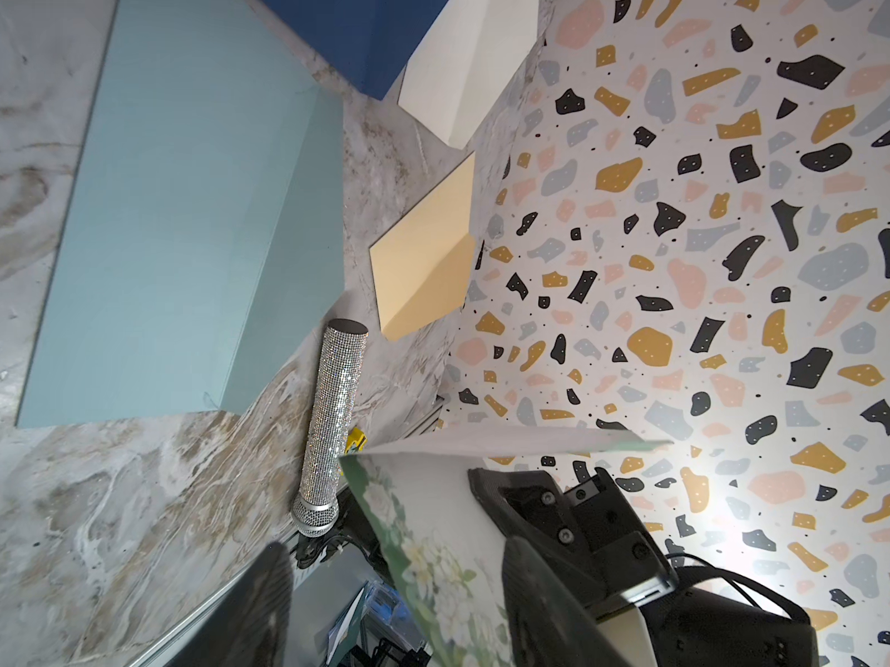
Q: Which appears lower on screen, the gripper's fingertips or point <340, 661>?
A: Point <340, 661>
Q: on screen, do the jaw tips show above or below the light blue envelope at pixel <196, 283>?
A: Below
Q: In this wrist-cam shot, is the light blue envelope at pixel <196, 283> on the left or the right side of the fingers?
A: Left
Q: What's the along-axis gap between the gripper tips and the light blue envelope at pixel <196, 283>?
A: 6.0 in
